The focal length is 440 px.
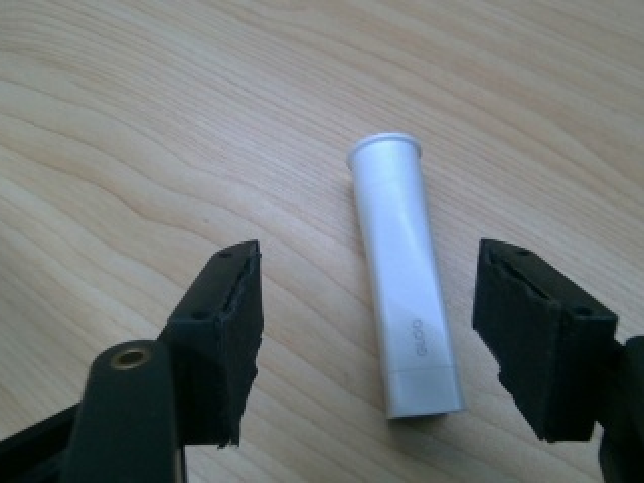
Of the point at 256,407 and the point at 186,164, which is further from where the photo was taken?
the point at 186,164

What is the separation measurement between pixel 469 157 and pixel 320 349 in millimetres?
95

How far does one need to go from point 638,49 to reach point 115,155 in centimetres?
23.4

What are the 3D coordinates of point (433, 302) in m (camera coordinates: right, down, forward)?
(0.032, 0.018, 0.126)

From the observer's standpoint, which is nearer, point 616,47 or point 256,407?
point 256,407

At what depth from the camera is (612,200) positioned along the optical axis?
6.38 inches

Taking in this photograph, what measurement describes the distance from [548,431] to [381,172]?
90 millimetres

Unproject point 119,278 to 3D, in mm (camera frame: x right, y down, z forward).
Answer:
(-71, 13, 155)

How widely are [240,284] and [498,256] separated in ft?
0.170

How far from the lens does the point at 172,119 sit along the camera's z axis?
0.605 feet

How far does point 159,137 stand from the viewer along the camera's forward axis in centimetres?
18.1

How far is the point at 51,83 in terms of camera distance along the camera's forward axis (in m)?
0.195

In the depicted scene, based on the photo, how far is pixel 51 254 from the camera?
0.525 ft

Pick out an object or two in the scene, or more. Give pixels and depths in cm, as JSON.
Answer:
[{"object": "white tube", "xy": [405, 276], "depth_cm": 12.9}]

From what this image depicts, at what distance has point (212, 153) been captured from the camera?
0.578 ft

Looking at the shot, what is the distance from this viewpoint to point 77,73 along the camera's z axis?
197 millimetres

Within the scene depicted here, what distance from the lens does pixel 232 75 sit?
0.194 metres

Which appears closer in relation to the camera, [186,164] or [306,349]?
[306,349]
